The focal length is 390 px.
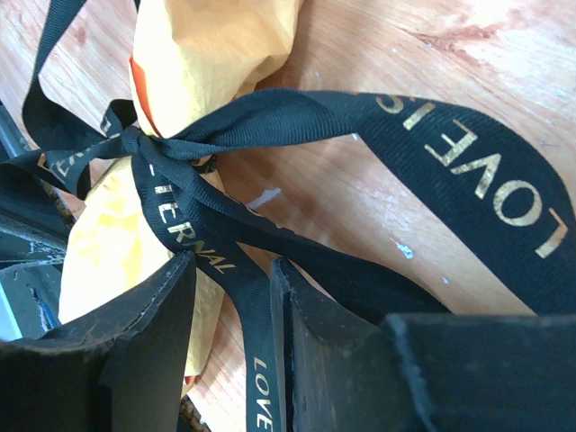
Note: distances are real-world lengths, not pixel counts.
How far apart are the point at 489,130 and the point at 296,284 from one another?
0.061 metres

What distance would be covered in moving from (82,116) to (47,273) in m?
0.135

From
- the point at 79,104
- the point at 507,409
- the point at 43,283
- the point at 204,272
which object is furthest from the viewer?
the point at 43,283

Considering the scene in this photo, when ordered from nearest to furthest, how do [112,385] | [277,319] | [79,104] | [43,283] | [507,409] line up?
1. [507,409]
2. [112,385]
3. [277,319]
4. [79,104]
5. [43,283]

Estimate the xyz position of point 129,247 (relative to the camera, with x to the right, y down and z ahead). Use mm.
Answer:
(-67, 13, 156)

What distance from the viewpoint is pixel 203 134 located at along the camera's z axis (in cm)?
12.4

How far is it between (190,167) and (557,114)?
0.110 metres

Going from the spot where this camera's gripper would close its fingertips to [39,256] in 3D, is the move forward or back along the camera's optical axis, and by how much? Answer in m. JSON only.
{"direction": "forward", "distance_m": 0.036}

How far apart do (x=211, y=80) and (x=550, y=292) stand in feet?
0.377

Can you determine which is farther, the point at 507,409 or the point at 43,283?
the point at 43,283

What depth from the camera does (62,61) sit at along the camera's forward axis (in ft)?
0.944

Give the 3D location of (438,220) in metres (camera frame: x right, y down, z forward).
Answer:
(0.049, 0.002, 0.133)

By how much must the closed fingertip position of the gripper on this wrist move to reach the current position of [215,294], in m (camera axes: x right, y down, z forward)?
(-0.012, 0.019, 0.027)

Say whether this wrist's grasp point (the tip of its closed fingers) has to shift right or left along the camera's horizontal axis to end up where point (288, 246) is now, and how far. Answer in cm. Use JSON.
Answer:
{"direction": "right", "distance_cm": 2.2}

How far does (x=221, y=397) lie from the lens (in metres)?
0.190

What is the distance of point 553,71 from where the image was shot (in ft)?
0.381

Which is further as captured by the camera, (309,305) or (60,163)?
(60,163)

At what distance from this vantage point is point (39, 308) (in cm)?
30.3

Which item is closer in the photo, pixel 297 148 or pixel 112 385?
pixel 112 385

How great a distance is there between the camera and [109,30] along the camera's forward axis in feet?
0.814

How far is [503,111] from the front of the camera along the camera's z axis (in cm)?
12.3

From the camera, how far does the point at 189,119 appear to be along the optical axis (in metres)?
0.128

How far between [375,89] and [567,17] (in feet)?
0.181

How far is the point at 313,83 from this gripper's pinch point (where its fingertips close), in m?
0.079

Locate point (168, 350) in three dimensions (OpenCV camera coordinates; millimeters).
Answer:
(-32, 36, 101)

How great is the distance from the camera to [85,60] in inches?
10.49

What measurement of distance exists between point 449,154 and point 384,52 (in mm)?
63
